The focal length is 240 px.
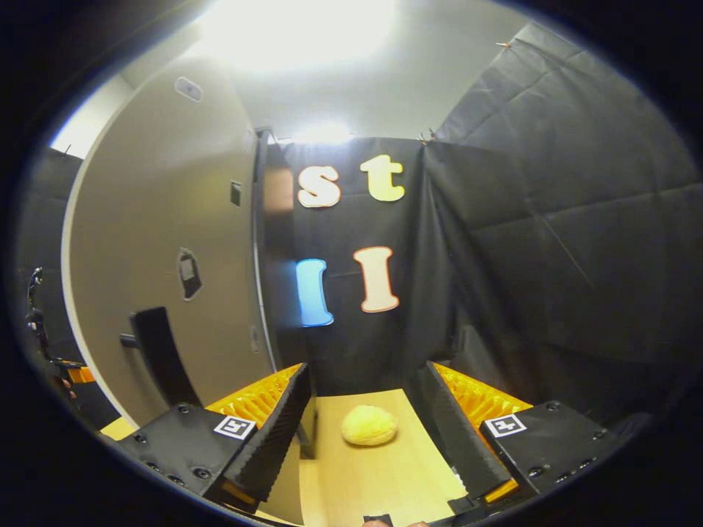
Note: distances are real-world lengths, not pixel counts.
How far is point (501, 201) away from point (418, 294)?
589 millimetres

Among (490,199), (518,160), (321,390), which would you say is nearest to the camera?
(518,160)

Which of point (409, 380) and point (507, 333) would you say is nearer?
point (507, 333)

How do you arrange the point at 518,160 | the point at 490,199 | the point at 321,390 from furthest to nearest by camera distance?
1. the point at 321,390
2. the point at 490,199
3. the point at 518,160

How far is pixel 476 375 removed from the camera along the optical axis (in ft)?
2.400

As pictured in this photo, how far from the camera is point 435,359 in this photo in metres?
0.933

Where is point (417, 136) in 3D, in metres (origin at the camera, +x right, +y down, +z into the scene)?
(0.386, -0.888, 1.202)

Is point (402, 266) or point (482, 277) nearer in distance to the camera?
point (482, 277)

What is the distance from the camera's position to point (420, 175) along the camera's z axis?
110.6 centimetres

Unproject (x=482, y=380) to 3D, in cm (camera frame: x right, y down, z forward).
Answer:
(49.7, 51.1, 69.5)

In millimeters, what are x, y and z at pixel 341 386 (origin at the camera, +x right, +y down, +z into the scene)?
(-52, 615, 902)

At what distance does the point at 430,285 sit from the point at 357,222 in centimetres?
45.3

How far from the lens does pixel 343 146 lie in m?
1.066

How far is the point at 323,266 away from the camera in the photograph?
90.6cm

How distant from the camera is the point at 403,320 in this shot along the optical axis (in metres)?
0.994

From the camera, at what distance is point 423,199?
1.080 m

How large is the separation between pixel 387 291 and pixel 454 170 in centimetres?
65.4

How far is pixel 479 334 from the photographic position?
772mm

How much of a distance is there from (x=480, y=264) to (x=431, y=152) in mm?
733

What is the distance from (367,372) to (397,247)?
64.8 centimetres

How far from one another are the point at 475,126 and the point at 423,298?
0.840 metres

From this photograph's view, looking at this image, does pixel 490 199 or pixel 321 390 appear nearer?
pixel 490 199

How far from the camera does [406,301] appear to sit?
1.007m
